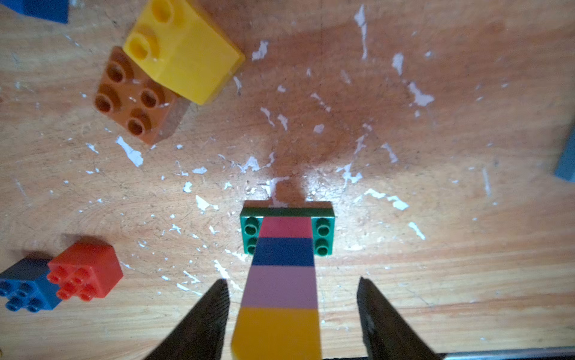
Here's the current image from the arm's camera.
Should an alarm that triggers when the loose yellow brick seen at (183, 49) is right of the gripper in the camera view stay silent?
yes
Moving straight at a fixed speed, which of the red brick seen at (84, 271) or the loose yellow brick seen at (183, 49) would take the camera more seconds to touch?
the red brick
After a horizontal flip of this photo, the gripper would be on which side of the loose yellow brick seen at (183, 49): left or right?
left
